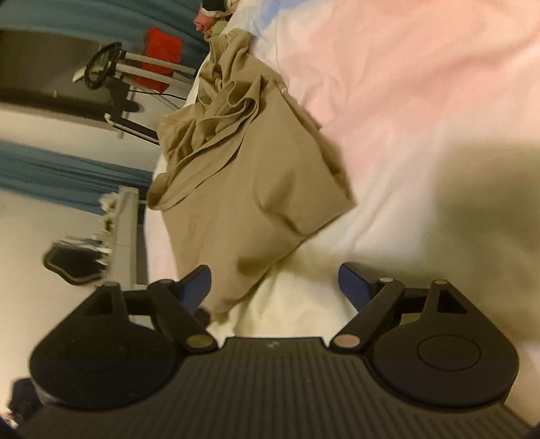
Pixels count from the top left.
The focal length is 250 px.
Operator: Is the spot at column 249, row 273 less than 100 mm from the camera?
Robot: No
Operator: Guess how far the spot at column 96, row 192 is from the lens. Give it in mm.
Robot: 1660 mm
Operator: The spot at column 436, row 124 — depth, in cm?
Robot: 11.6 cm
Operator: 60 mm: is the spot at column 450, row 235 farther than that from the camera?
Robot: Yes
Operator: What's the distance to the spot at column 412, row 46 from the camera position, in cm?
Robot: 12.7 cm
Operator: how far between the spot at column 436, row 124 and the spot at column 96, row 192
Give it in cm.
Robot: 217.4 cm
